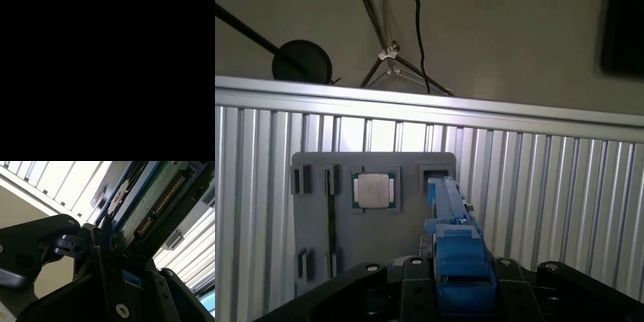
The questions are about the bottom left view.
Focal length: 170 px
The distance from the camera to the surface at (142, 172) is 12.9 cm.
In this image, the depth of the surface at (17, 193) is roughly 33.2 cm.
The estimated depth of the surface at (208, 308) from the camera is 40.9 cm.
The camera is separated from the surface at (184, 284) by 11.1 cm.
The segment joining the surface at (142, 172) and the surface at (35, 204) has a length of 27.8 cm.
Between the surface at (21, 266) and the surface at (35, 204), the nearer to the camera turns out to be the surface at (21, 266).
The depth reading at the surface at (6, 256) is 6.8 cm.
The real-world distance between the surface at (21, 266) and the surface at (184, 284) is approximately 9.9 cm.
